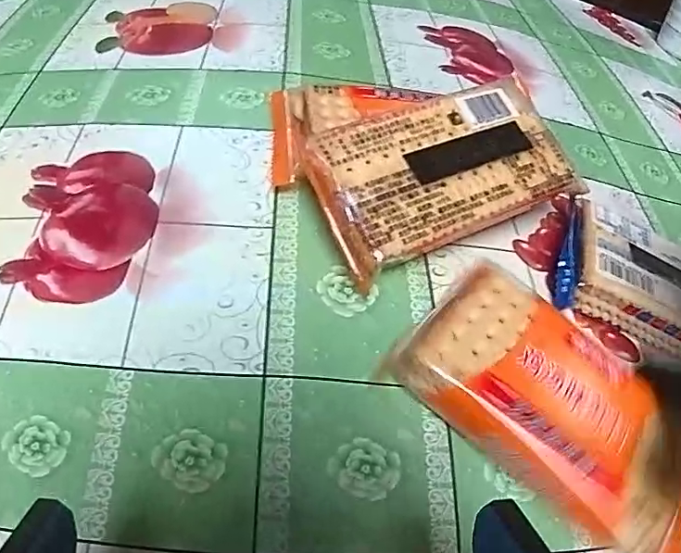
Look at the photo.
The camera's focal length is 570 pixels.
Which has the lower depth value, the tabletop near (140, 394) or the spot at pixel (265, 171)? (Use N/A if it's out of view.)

tabletop near (140, 394)

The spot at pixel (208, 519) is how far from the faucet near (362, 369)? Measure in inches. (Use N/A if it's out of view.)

N/A

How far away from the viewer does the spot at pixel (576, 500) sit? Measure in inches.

6.0

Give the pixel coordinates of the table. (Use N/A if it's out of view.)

(184, 318)

